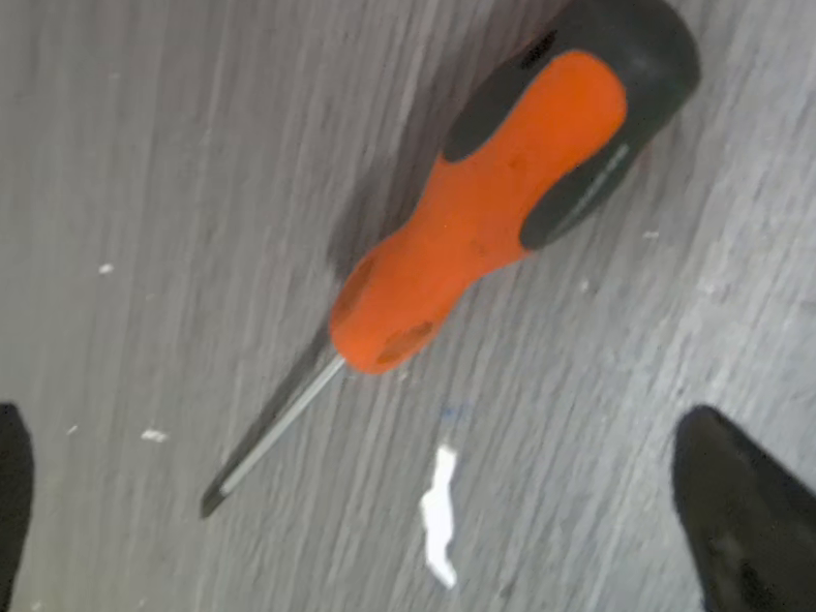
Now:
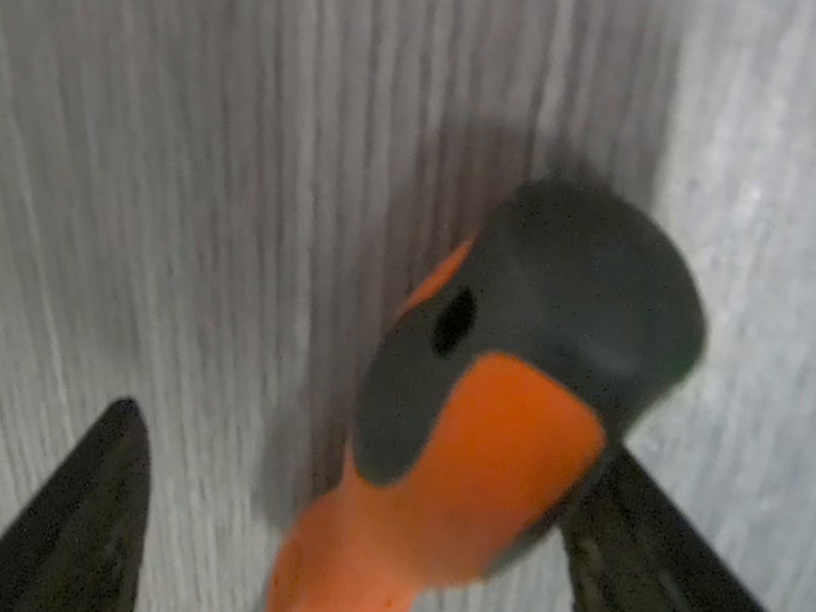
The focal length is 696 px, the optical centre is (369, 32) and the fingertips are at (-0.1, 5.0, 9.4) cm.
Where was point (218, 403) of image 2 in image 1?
[325, 161]
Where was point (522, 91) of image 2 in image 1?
out of view
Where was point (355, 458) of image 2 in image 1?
[444, 154]
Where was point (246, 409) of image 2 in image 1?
[345, 170]
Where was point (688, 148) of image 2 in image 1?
out of view
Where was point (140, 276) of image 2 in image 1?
[297, 45]
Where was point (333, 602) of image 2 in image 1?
[393, 289]
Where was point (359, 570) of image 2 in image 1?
[424, 249]
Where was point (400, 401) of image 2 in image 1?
[489, 99]
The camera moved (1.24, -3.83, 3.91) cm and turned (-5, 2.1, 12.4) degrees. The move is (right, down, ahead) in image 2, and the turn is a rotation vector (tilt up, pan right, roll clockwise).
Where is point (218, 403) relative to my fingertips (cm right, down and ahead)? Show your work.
In image 1: (325, 161)
Lens distortion: small
Corrected for the turn = (325, 161) rotated by (5, -2.1, -12.4) degrees = (322, 109)
Disparity in y = 109 - 403 = -294 px
Pixels from centre = 109 - 32 = 77 px
Depth = (focal length · move down - pixels from centre · move ahead) / disparity = (696 · (-3.83) - 77 · 3.91) / (-294) = (-2665.68 - 301.07) / (-294) = -2966.75 / (-294) = 10.1 cm
Right of the camera ≈ -2.2 cm
Down from the camera ≈ 5.1 cm
Offset = (right, down, depth) - fingertips = (-2.2, 5.1, 10.1) - (-0.1, 5.0, 9.4) = (-2.1, 0.1, 0.7) cm
Is that point where the fingertips would close? maybe
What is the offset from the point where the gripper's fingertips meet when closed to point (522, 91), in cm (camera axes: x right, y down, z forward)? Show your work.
In image 1: out of view, so can't triangulate
Depth by eye ≈ 7.7 cm
Right of the camera = (x - centre x) · depth / focal length = (522 - 369) · 7.7 / 696 = 1.7 cm
Down from the camera = (y - centre y) · depth / focal length = (91 - 32) · 7.7 / 696 = 0.7 cm
Offset = (right, down, depth) - fingertips = (1.7, 0.7, 7.7) - (-0.1, 5.0, 9.4) = (1.8, -4.3, -1.7) cm
Is that point where the fingertips would close? no
